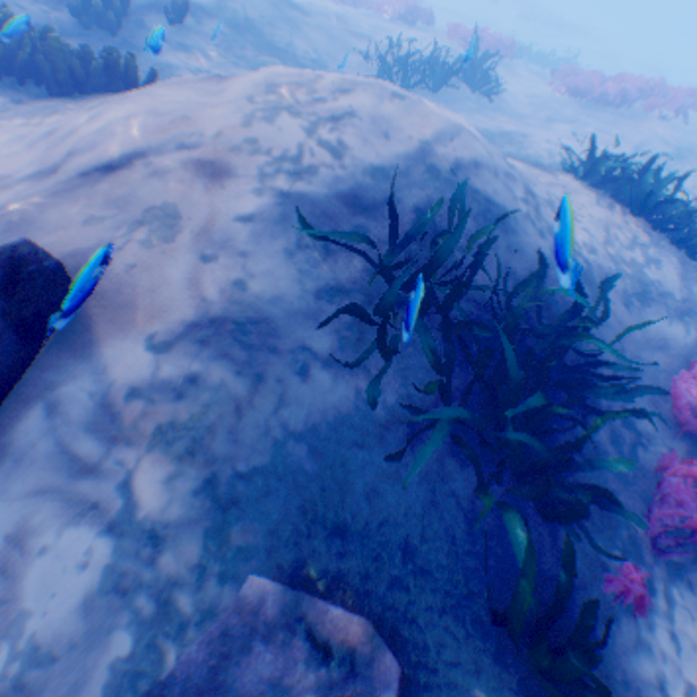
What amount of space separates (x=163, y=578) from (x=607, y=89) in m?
18.6

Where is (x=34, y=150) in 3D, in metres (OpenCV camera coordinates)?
(-2.93, -1.90, 6.09)

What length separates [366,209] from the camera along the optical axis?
209 inches

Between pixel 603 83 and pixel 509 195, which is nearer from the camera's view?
pixel 509 195

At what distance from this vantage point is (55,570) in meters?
3.56

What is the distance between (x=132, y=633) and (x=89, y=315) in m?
1.99

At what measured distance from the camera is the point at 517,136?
12671 millimetres

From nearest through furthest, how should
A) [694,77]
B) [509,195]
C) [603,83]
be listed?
[509,195] → [603,83] → [694,77]

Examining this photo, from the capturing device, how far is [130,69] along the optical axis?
802 cm

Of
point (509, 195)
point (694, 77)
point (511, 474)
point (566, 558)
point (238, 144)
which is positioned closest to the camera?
point (566, 558)

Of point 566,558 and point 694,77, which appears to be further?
point 694,77

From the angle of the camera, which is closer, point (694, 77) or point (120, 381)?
point (120, 381)

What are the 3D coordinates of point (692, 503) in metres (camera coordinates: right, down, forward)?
(2.82, 1.25, 5.02)

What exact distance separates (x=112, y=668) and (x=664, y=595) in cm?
389

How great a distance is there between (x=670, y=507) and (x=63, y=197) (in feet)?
18.0

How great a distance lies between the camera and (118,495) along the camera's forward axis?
3815 millimetres

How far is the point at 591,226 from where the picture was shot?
750cm

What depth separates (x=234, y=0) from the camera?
40.5ft

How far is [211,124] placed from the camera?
553cm

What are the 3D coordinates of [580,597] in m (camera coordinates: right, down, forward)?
(1.65, 1.73, 4.46)

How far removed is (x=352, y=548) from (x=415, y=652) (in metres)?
0.70

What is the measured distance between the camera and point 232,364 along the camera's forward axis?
4.37 meters

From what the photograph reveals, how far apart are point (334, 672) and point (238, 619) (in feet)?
1.95
